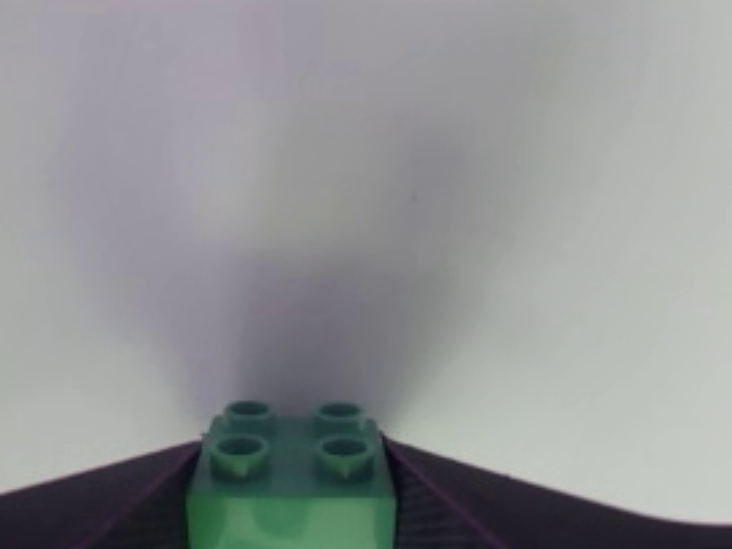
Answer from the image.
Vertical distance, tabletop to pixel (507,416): 0.0in
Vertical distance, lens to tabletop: 4.6in
